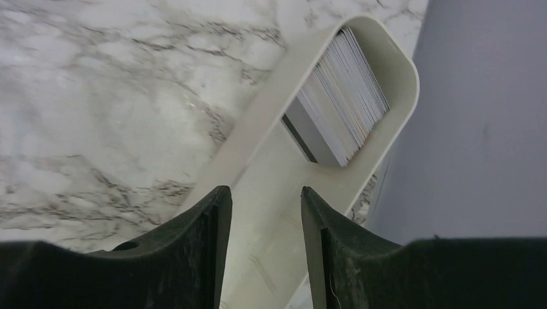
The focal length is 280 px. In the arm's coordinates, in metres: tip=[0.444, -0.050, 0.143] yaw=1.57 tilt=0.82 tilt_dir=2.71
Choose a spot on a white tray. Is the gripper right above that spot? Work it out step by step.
White tray: pixel (260, 136)
Spot straight below the gripper: (234, 171)
Offset right in the picture ≈ 0.018 m
Offset up in the picture ≈ 0.026 m
Picture right, in the arm's axes = (cos(yaw), sin(yaw)) = (cos(1.57), sin(1.57)) = (0.001, 1.000)
Picture up, in the arm's axes = (-sin(yaw), cos(yaw)) = (-1.000, 0.001)
Move = offset right × picture right + offset up × picture up = 0.018 × (0.001, 1.000) + 0.026 × (-1.000, 0.001) = (-0.026, 0.018) m
Target = tip + move = (0.444, -0.050) + (-0.026, 0.018) = (0.418, -0.032) m
Length of the move = √((-0.026)² + 0.018²) = 0.032 m
Lined up (within 0.02 m)? 0.032 ≥ 0.02, so no
